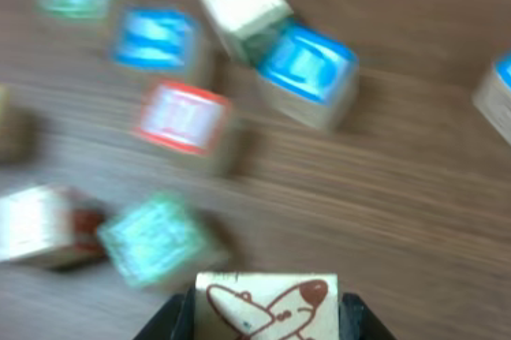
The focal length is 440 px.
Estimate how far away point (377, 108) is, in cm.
21.3
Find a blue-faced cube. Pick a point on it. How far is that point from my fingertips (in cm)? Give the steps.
Where the fingertips would meet: pixel (266, 315), depth ≈ 9.5 cm
Blue-faced cube: pixel (160, 51), depth ≈ 20.7 cm
Ahead = object depth − fingertip depth = 20.7 − 9.5 = 11.2 cm
Right of the fingertips ≈ -5.0 cm
Down from the fingertips ≈ -8.2 cm
Distance = √(ahead² + right² + down²) = √(11.2² + (-5.0)² + (-8.2)²) = 14.8 cm
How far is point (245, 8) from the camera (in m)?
0.209
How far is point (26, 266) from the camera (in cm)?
21.0
